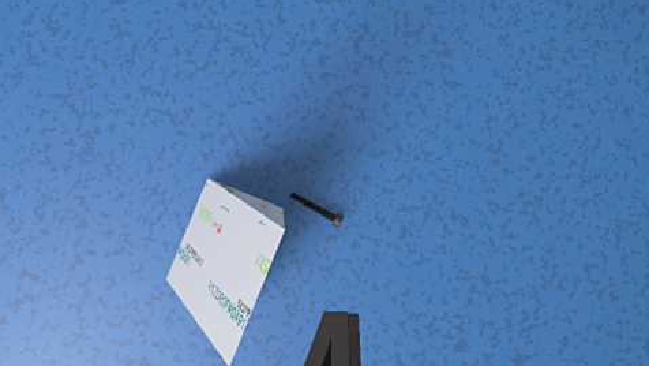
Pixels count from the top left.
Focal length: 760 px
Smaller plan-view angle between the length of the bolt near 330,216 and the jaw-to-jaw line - 28°
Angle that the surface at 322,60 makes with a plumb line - 90°
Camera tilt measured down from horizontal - 86°
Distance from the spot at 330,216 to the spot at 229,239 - 8 centimeters
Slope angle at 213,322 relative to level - 68°
